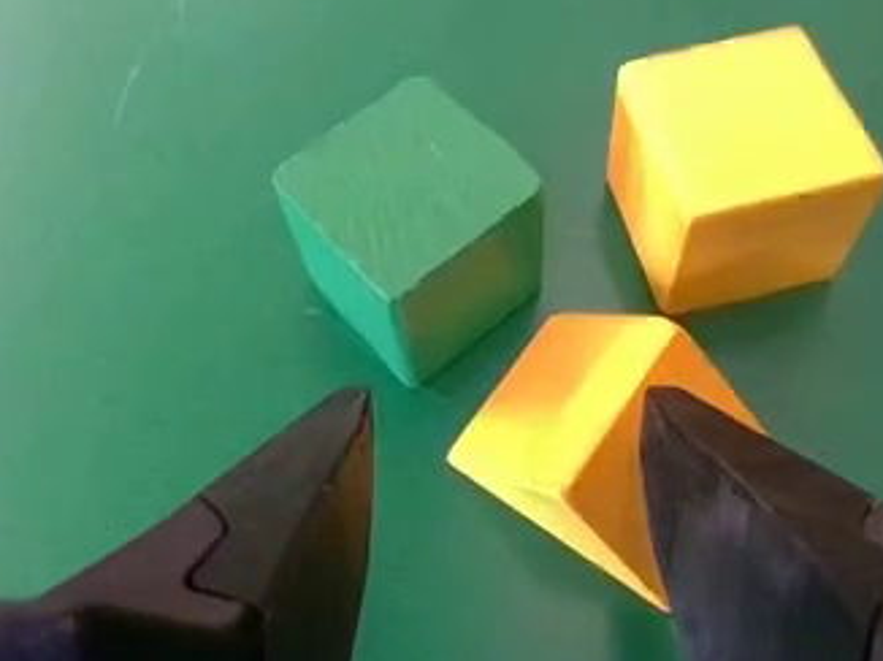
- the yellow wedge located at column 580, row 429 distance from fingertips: 1 cm
